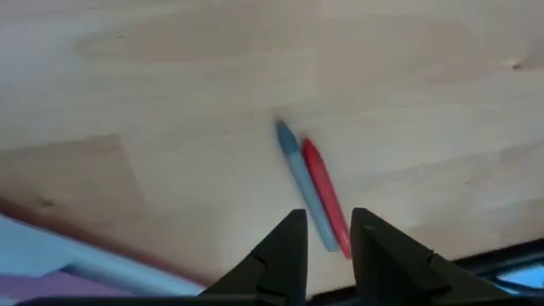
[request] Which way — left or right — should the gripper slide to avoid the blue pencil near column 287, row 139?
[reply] right
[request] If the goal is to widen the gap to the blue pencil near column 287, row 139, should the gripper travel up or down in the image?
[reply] down
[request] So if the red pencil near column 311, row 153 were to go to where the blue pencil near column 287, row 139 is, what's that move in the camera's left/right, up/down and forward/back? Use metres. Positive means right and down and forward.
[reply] (-0.012, -0.006, -0.006)
